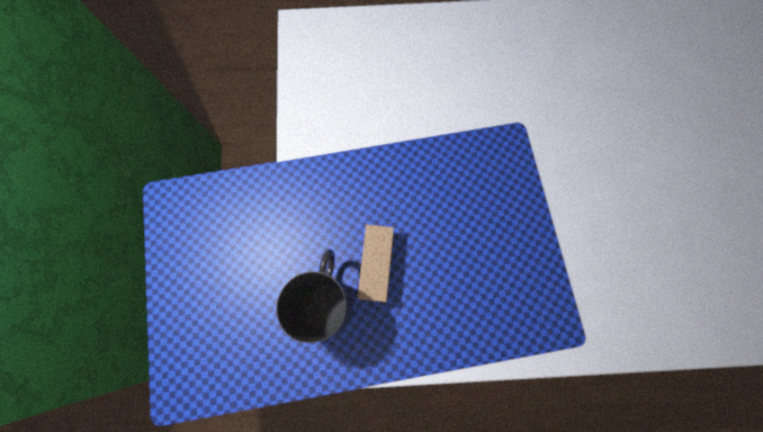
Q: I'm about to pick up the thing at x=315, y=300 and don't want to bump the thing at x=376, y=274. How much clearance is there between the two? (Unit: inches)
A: 0.4
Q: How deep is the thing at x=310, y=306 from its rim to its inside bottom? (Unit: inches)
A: 4.5
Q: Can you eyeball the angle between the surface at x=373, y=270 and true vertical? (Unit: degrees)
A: 90
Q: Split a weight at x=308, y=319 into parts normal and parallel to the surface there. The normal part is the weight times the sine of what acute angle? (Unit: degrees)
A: 90
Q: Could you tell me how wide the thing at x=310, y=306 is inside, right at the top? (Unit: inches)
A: 3.4
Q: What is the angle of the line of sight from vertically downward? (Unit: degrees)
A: 13
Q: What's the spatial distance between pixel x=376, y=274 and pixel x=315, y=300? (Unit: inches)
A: 4.3
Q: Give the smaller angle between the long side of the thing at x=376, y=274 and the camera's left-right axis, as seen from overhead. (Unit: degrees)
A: 84
